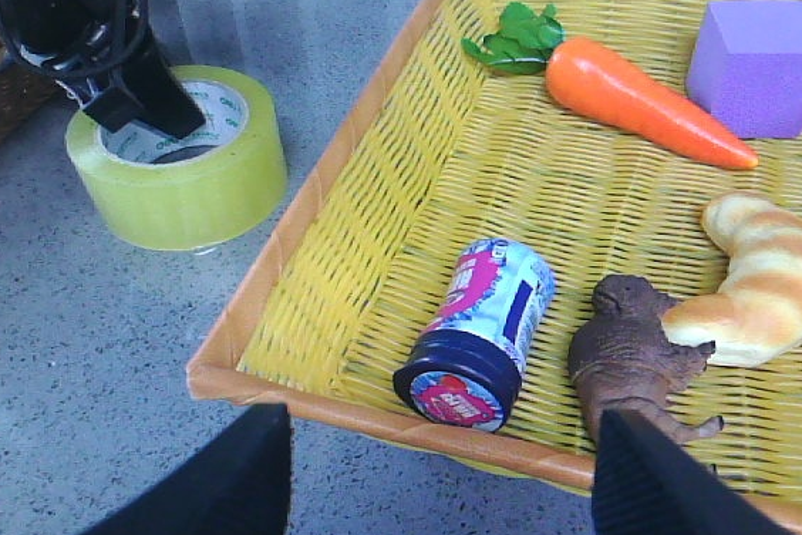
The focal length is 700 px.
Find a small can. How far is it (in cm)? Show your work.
Position in the image: (460, 377)
Edge pixels: (437, 310), (526, 359)
Size in the image = √((526 - 437)² + (359 - 310)²) = 102 px
Physical size ≈ 4.2 cm
Depth = focal length × physical size / size in the image = 700 × 4.2 / 102 = 28.8 cm
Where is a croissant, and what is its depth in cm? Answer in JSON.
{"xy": [777, 296], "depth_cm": 31.2}
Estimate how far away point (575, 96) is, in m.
0.439
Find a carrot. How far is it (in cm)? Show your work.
Position in the image: (596, 83)
Edge pixels: (501, 25), (756, 164)
Size in the image = √((756 - 501)² + (164 - 25)²) = 290 px
Physical size ≈ 18.1 cm
Depth = focal length × physical size / size in the image = 700 × 18.1 / 290 = 43.7 cm
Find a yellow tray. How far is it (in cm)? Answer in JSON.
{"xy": [451, 154], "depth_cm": 42.7}
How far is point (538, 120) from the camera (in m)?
0.450
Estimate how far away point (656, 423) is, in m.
0.284
